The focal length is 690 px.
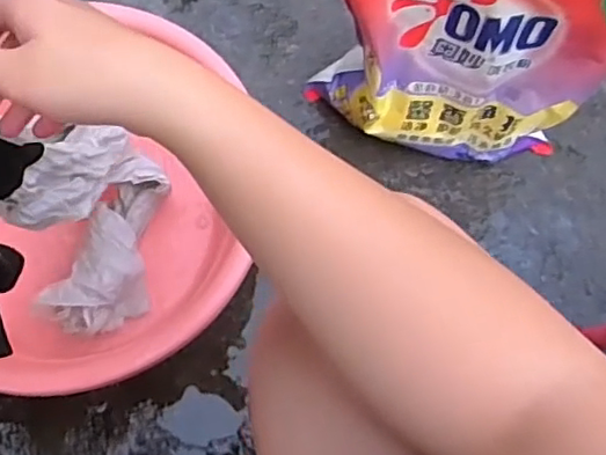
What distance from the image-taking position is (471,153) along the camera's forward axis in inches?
35.08

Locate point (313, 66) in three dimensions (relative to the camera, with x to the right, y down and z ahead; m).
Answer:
(0.012, -0.221, 0.940)

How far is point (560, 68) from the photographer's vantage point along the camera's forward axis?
74.4cm

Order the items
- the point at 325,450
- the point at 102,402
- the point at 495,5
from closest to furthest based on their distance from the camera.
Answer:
the point at 325,450 → the point at 495,5 → the point at 102,402

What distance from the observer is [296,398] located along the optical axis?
15.35 inches

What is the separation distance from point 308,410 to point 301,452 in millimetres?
29

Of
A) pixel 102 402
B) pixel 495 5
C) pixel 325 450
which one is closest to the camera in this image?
pixel 325 450

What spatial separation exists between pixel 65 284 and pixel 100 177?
0.625 feet

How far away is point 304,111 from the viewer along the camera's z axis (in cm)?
92.5

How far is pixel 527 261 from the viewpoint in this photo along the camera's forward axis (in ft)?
2.87

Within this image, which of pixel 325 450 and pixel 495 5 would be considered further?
pixel 495 5

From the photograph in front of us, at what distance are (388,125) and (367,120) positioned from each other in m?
0.03

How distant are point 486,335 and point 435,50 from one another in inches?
20.17

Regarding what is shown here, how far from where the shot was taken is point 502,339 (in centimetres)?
29.9

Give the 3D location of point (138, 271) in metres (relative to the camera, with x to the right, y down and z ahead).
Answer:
(-0.197, 0.052, 0.806)

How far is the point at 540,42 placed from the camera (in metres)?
0.72

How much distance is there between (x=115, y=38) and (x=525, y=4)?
490mm

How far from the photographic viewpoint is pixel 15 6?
309 mm

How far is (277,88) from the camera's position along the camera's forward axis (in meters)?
0.93

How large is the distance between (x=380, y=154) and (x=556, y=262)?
0.25 metres

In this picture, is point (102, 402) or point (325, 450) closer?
point (325, 450)

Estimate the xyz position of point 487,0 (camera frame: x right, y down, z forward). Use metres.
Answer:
(0.172, -0.216, 0.668)

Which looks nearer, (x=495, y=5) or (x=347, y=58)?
(x=495, y=5)
